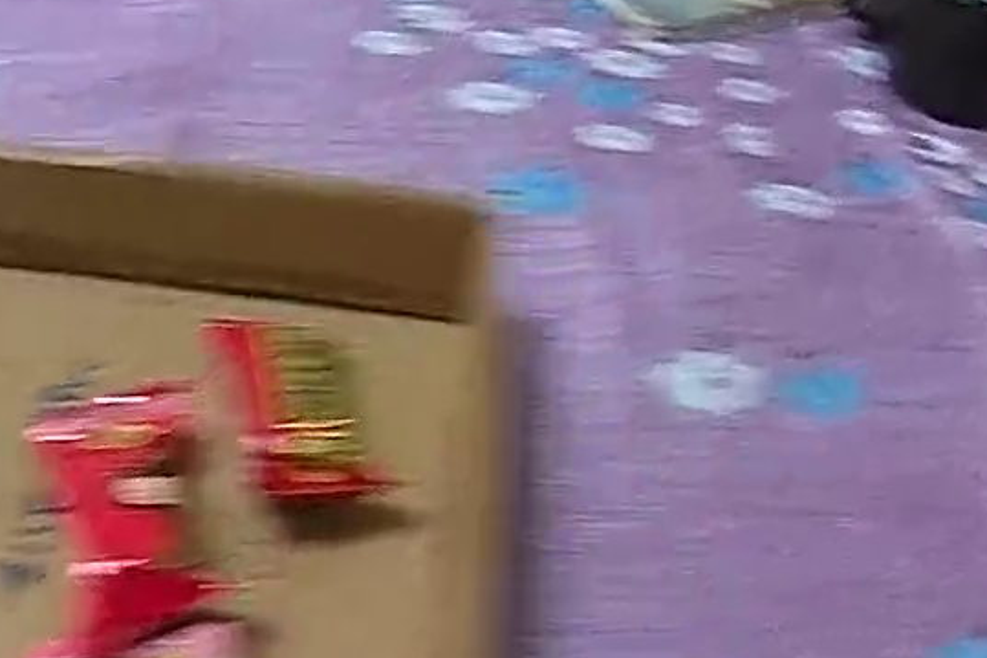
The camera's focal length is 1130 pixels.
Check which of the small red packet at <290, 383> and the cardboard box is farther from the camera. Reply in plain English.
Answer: It would be the cardboard box.
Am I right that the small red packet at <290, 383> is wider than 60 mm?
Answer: no
